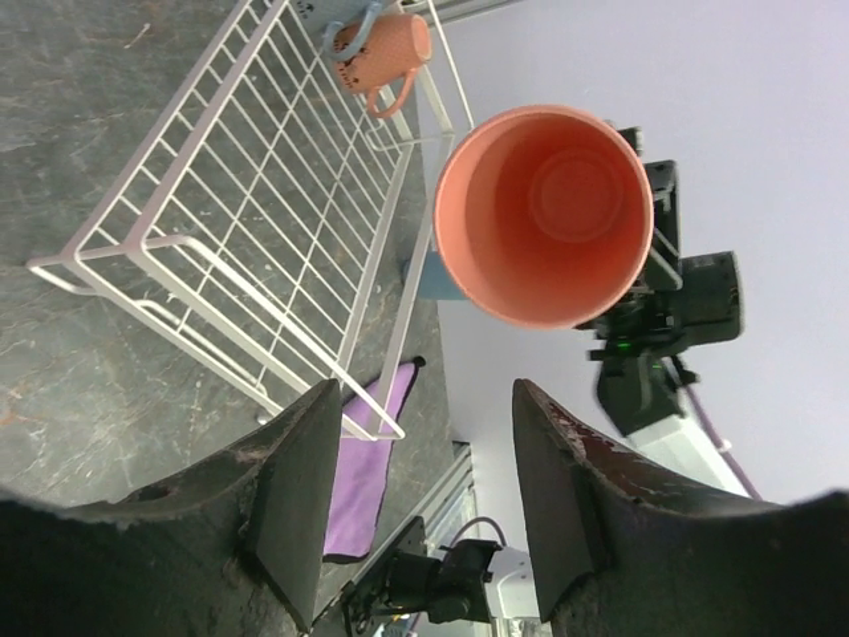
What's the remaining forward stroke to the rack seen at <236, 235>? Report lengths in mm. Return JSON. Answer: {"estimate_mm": 268}
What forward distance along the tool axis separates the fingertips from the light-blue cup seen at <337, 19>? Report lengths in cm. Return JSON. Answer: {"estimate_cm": 42.8}
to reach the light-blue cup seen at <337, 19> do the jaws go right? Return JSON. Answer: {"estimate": false}
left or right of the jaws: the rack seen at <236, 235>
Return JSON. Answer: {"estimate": "left"}
